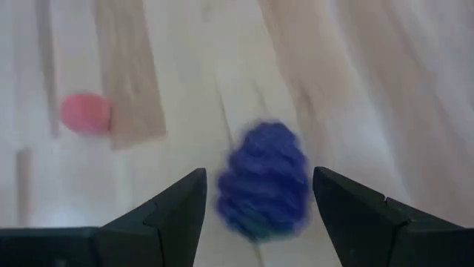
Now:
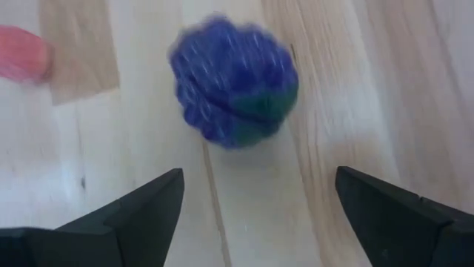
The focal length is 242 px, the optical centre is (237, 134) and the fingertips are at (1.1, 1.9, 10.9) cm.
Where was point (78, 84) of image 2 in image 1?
[133, 132]
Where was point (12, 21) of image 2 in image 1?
[81, 85]
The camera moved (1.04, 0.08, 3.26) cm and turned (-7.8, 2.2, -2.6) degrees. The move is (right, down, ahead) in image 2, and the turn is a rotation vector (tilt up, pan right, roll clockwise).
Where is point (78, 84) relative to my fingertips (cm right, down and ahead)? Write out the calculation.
Same point in image 1: (133, 132)
Lens distortion: small
With the camera's turn undone = (133, 132) rotated by (7.8, -2.2, 2.6) degrees = (121, 93)
Shift in x = 121 - 78 = 43 px
Pixels from centre = 121 - 237 = -116 px
Depth = (focal length * move right - pixels from centre * move ahead) / shift = (242 * 1.04 - (-116) * 3.26) / 43 = (251.68 - (-378.16)) / 43 = 629.84 / 43 = 14.6 cm
Right of the camera ~ -9.7 cm
Down from the camera ~ -3.1 cm
Offset = (right, down, depth) - fingertips = (-9.7, -3.1, 14.6) - (1.1, 1.9, 10.9) = (-10.8, -5.0, 3.7) cm
Between the fingers? no
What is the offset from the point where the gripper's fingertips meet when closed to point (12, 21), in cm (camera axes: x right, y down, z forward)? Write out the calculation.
Same point in image 1: (81, 85)
Lens distortion: small
With the camera's turn undone = (81, 85) rotated by (7.8, -2.2, 2.6) degrees = (64, 40)
Shift in x = 64 - 12 = 52 px
Pixels from centre = 64 - 237 = -173 px
Depth = (focal length * move right - pixels from centre * move ahead) / shift = (242 * 1.04 - (-173) * 3.26) / 52 = (251.68 - (-563.98)) / 52 = 815.66 / 52 = 15.7 cm
Right of the camera ~ -14.8 cm
Down from the camera ~ -7.5 cm
Offset = (right, down, depth) - fingertips = (-14.8, -7.5, 15.7) - (1.1, 1.9, 10.9) = (-15.9, -9.4, 4.8) cm
Between the fingers? no
